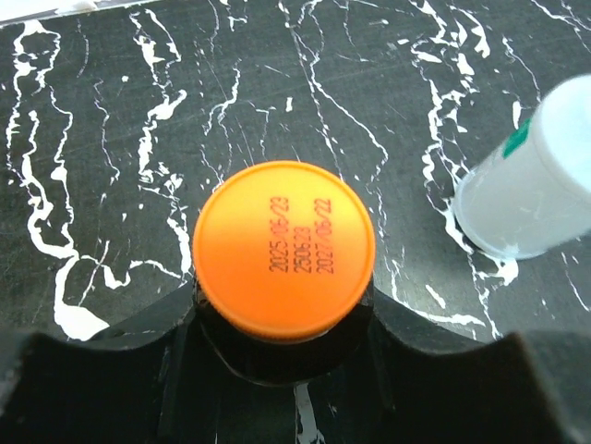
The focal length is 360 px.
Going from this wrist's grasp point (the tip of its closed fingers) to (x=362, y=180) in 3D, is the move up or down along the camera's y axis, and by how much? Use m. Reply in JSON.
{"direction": "up", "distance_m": 0.039}

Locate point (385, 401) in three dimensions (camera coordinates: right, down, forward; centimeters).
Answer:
(3.6, 6.7, 13.5)

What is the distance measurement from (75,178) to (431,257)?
164 mm

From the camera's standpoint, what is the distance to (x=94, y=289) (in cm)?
14.8

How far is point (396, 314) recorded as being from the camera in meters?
0.121

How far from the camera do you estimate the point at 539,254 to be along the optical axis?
6.22 inches

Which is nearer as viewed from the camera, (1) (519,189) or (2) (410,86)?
(1) (519,189)

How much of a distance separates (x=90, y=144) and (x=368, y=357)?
158 millimetres

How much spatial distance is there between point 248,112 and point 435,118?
9.4cm

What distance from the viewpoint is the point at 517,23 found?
208mm

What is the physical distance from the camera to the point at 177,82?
0.187 metres

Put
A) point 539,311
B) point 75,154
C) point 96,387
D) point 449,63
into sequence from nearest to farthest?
point 96,387, point 539,311, point 75,154, point 449,63

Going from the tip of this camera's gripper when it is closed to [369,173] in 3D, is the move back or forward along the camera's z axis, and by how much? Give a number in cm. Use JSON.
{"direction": "forward", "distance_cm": 2.1}

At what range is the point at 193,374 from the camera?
0.449ft

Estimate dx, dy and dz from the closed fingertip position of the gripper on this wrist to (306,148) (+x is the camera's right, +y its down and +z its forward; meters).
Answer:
(0.010, -0.055, 0.025)

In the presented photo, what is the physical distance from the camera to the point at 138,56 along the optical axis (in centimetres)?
19.3

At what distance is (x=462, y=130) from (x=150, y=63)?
16.5cm

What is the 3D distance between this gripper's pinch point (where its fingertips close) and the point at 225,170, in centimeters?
5.5

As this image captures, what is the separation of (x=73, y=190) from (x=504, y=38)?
0.793ft

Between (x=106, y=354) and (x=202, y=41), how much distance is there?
0.177m

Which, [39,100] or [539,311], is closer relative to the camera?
[539,311]

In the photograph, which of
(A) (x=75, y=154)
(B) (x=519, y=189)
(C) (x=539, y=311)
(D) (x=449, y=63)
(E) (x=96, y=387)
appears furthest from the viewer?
(D) (x=449, y=63)

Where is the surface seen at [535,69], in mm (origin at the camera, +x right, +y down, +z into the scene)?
(135, -84, 196)

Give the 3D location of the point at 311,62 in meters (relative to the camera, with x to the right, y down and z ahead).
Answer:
(0.012, -0.087, 0.194)

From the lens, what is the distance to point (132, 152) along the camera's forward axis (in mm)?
172

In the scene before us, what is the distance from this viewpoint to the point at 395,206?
164mm

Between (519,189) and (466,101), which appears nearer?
(519,189)
